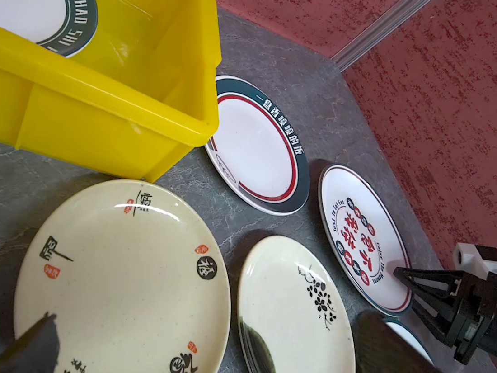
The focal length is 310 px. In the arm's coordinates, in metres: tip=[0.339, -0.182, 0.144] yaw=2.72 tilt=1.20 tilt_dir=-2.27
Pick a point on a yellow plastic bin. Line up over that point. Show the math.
Yellow plastic bin: at (113, 109)
Spot straight below the gripper: (78, 368)
Error right in the image ≈ -0.033 m (as if seen from straight overhead; perspective puts the point's pixel right of the landing spot)
Error up in the image ≈ 0.107 m
Image right, in the arm's axes = (cos(yaw), sin(yaw)) = (cos(2.72), sin(2.72)) = (-0.912, 0.409)
Image up, in the arm's axes = (-sin(yaw), cos(yaw)) = (-0.409, -0.912)
Move = error right * image right + error up * image up = -0.033 * (-0.912, 0.409) + 0.107 * (-0.409, -0.912) = (-0.014, -0.111) m
Goal = tip + move = (0.339, -0.182) + (-0.014, -0.111) = (0.325, -0.293) m
Length of the move = sqrt((-0.014)^2 + (-0.111)^2) = 0.112 m
Lined up before moving (within 0.02 m)? 0.112 >= 0.02, so no
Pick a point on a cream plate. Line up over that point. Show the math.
Cream plate: at (122, 267)
Spot straight below the gripper: (78, 368)
Error right in the image ≈ 0.018 m
Error up in the image ≈ 0.058 m
Image right, in the arm's axes = (cos(yaw), sin(yaw)) = (cos(2.72), sin(2.72)) = (-0.912, 0.409)
Image up, in the arm's axes = (-sin(yaw), cos(yaw)) = (-0.409, -0.912)
Move = error right * image right + error up * image up = 0.018 * (-0.912, 0.409) + 0.058 * (-0.409, -0.912) = (-0.040, -0.046) m
Goal = tip + move = (0.339, -0.182) + (-0.040, -0.046) = (0.299, -0.228) m
Length of the move = sqrt((-0.040)^2 + (-0.046)^2) = 0.061 m
Lined up before moving (within 0.02 m)? 0.061 >= 0.02, so no
